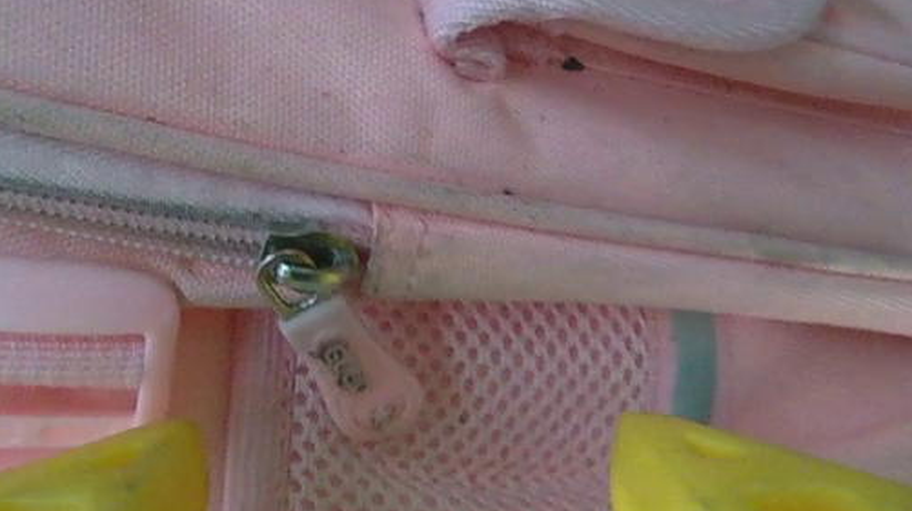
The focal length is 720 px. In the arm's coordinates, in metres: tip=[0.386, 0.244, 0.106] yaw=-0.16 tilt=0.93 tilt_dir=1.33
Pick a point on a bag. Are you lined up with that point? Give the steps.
Bag: at (350, 322)
Spot straight below the gripper: (390, 469)
Error right in the image ≈ -0.007 m
Error up in the image ≈ 0.017 m
Image right, in the arm's axes = (cos(yaw), sin(yaw)) = (cos(-0.16), sin(-0.16)) = (0.987, -0.159)
Image up, in the arm's axes = (-sin(yaw), cos(yaw)) = (0.159, 0.987)
Move = error right × image right + error up × image up = -0.007 × (0.987, -0.159) + 0.017 × (0.159, 0.987) = (-0.004, 0.018) m
New position = tip + move = (0.386, 0.244) + (-0.004, 0.018) = (0.382, 0.262) m
Distance to move = √((-0.004)² + 0.018²) = 0.018 m
Lined up (within 0.02 m)? 0.018 < 0.02, so yes
